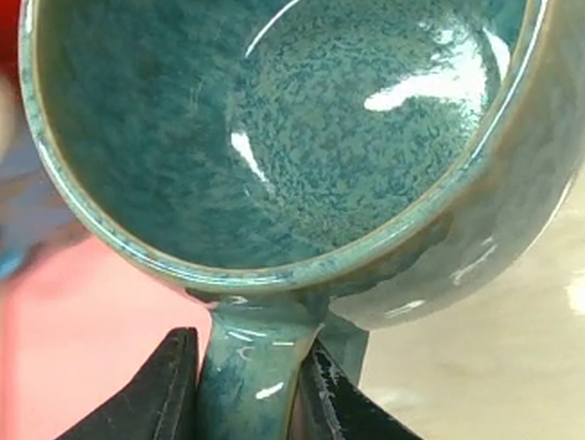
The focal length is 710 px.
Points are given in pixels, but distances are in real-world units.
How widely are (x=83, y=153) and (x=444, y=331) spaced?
277 millimetres

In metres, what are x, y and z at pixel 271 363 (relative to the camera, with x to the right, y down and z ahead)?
(-0.004, 0.025, 0.123)

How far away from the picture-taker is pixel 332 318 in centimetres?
12.8

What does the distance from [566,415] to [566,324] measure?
0.045 metres

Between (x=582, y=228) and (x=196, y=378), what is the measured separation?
0.293 meters

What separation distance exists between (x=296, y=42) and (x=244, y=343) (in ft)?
0.257

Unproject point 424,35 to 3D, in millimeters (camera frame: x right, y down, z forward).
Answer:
(29, -40, 158)

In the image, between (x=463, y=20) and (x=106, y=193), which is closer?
(x=106, y=193)

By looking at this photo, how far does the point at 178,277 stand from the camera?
11.9cm

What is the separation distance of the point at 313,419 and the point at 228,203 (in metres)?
0.075

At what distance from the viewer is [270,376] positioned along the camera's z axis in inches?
4.81

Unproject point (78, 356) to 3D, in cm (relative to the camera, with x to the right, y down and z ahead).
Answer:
(-13.9, 8.8, 44.7)

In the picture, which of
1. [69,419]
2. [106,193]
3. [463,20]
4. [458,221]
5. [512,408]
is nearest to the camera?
[458,221]

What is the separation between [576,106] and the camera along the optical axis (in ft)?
0.388

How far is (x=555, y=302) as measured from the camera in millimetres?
358

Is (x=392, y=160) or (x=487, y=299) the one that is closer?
(x=392, y=160)

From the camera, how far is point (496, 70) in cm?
14.9

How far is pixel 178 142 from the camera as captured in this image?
0.525ft

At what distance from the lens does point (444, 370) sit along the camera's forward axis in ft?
1.208

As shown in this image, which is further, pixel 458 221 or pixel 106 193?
pixel 106 193

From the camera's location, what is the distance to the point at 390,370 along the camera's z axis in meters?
0.378

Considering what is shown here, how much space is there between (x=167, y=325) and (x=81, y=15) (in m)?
0.311

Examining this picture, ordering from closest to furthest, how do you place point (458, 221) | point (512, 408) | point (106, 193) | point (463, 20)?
point (458, 221) → point (106, 193) → point (463, 20) → point (512, 408)
